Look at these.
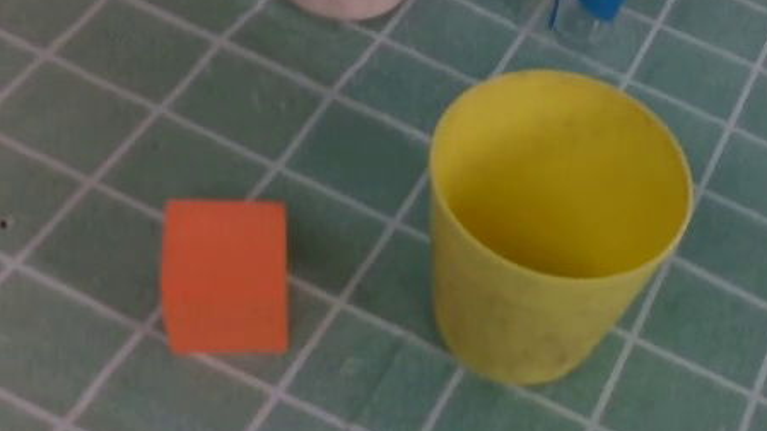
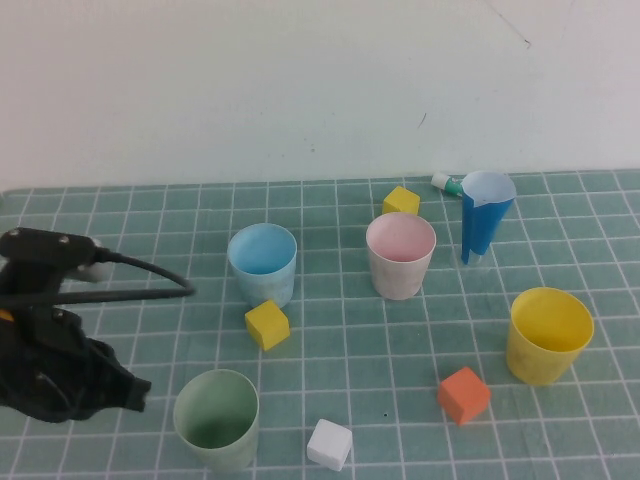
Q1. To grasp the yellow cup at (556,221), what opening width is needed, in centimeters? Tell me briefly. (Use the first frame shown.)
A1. The yellow cup at (556,221) is approximately 7.5 cm in width.

